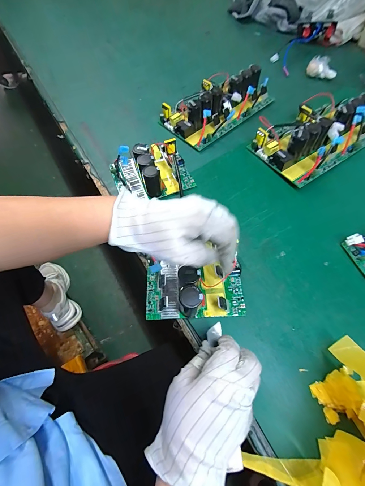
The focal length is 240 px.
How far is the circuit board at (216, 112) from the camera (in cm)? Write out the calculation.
Endpoints: (162, 125), (261, 69)
True size ~ 24.8 cm
Size in pixels = sqrt((261 - 162)**2 + (125 - 69)**2) = 114 px
Distance = focal length * true size / size in pixels = 240 * 24.8 / 114 = 52.2 cm
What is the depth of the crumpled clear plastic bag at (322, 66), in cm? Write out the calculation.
Endpoints: (305, 72), (336, 72)
True size ~ 7.6 cm
Size in pixels = 336 - 305 = 31 px
Distance = focal length * true size / size in pixels = 240 * 7.6 / 31 = 58.8 cm
